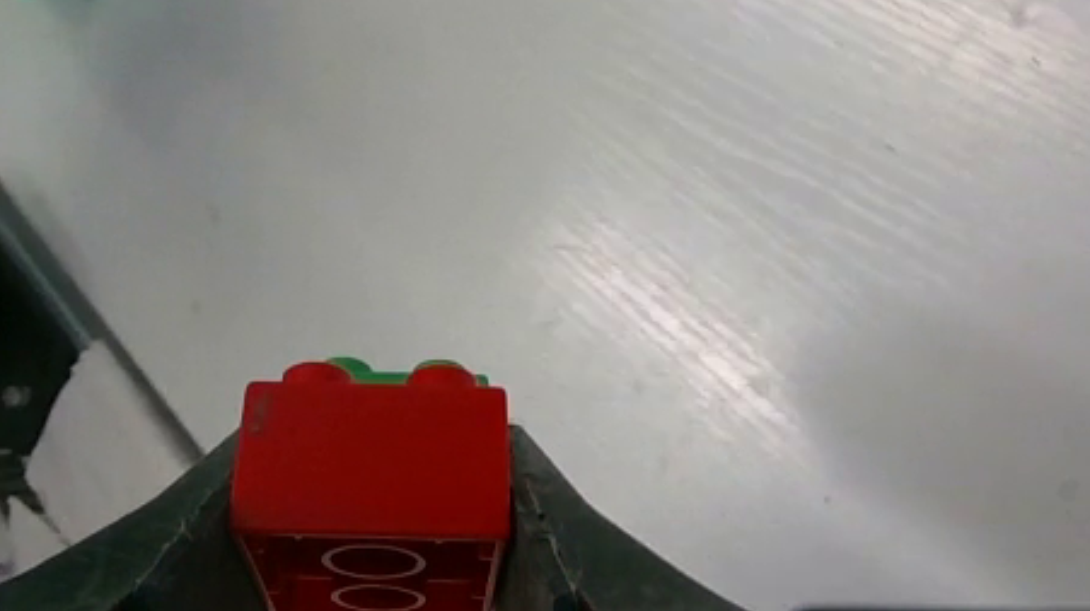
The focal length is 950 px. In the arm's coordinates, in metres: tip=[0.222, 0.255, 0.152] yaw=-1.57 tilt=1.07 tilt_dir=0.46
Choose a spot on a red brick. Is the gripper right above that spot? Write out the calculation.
Red brick: at (370, 501)
Going straight down, the gripper lands at: (734, 405)
Error right in the picture ≈ 0.026 m, ignoring height (the point only appears left of the landing spot because of the viewpoint)
Error up in the picture ≈ -0.003 m
Picture right, in the arm's axes = (cos(yaw), sin(yaw)) = (cos(-1.57), sin(-1.57)) = (0.001, -1.000)
Picture up, in the arm's axes = (-sin(yaw), cos(yaw)) = (1.000, 0.001)
Move = error right × picture right + error up × picture up = 0.026 × (0.001, -1.000) + (-0.003) × (1.000, 0.001) = (-0.003, -0.026) m
Goal = tip + move = (0.222, 0.255) + (-0.003, -0.026) = (0.219, 0.229) m
Distance to move = √((-0.003)² + (-0.026)²) = 0.026 m
Lined up (within 0.02 m)? 0.026 ≥ 0.02, so no
